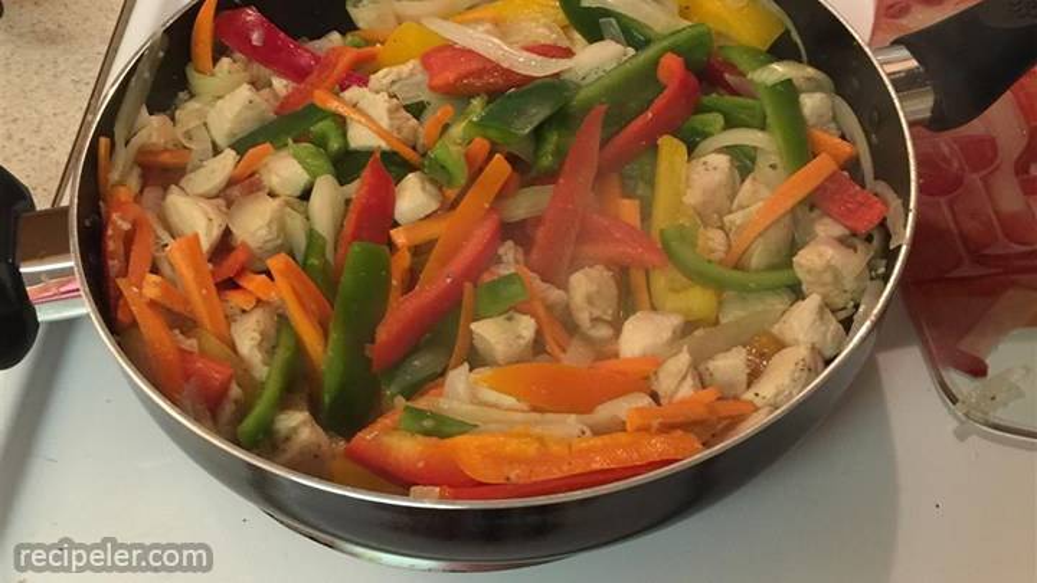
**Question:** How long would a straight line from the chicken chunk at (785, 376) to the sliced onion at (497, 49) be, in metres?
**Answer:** Estimated: 0.180 metres.

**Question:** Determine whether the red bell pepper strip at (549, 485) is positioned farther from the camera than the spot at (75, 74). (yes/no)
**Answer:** no

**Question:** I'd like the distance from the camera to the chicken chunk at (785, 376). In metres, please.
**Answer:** 0.585 metres, roughly.

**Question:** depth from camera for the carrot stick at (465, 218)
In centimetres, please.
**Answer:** 63.1 centimetres.

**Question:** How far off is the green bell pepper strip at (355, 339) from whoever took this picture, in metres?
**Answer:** The green bell pepper strip at (355, 339) sits about 0.602 metres away.

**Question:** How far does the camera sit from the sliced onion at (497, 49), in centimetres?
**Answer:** Estimated at 66.8 centimetres.

